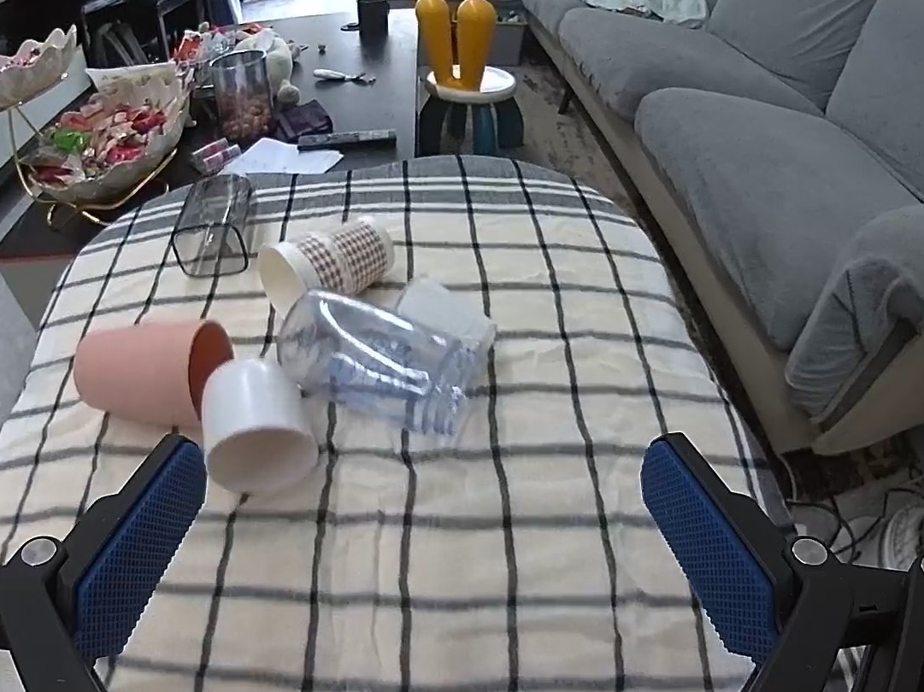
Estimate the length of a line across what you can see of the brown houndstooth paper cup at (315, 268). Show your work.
Physical span ≈ 10.8 cm
Edges: (262, 283), (393, 247)
Apparent span = √((393 - 262)² + (283 - 247)²) = 136 px
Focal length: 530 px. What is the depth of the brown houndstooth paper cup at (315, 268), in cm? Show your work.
Distance = focal length × physical span / apparent span = 530 × 10.8 / 136 = 42.1 cm
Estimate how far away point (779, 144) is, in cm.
80.4
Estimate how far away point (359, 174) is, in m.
0.567
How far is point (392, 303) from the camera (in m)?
0.423
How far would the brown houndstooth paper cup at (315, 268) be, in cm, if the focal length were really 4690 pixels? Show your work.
Distance = focal length × physical span / apparent span = 4690 × 10.8 / 136 = 372.4 cm
